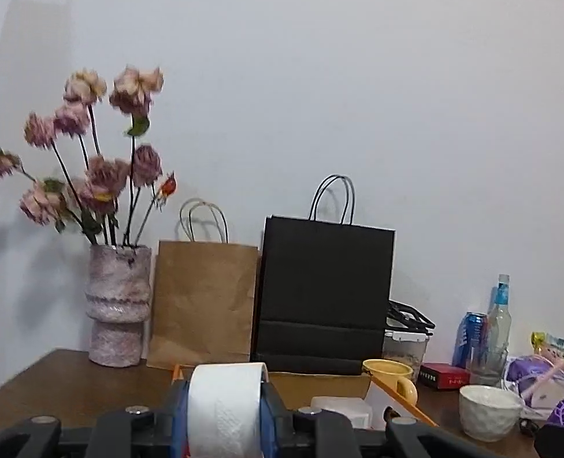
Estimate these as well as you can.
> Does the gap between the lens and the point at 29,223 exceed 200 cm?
no
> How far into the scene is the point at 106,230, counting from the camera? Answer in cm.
77.1 cm.
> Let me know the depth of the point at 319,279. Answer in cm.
About 82.0 cm from the camera.
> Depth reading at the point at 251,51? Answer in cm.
92.5 cm or so.
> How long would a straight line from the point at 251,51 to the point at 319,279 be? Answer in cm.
It's about 52.8 cm.
